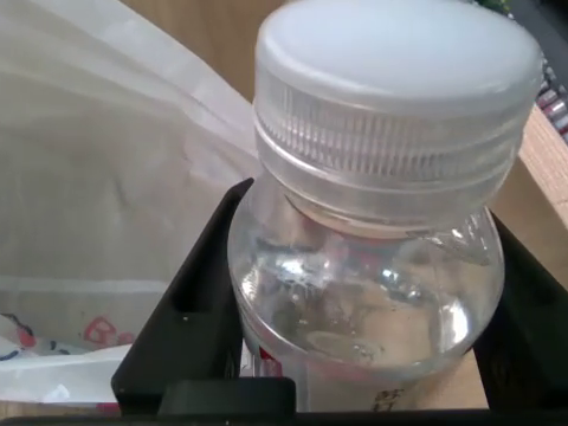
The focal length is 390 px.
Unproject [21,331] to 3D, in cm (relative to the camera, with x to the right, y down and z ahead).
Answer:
(-12.6, 5.7, 19.4)

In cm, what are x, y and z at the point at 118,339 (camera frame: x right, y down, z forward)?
(-9.2, 7.0, 22.2)

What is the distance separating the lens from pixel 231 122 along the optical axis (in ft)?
0.919

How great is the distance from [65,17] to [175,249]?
151mm

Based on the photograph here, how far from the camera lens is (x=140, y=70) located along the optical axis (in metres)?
0.249

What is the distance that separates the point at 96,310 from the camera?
22.3cm

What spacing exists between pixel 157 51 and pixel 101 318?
0.164m

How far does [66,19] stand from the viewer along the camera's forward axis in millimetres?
221

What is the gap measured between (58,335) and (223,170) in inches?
5.82

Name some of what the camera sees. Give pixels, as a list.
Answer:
- bottle [374, 256]
- shopping bag [64, 188]

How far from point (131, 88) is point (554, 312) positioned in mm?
258

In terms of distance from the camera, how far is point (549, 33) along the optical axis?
1432 millimetres

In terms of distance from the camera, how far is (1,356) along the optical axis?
171 millimetres

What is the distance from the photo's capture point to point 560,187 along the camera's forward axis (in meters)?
0.215

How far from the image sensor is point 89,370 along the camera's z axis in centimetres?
15.9
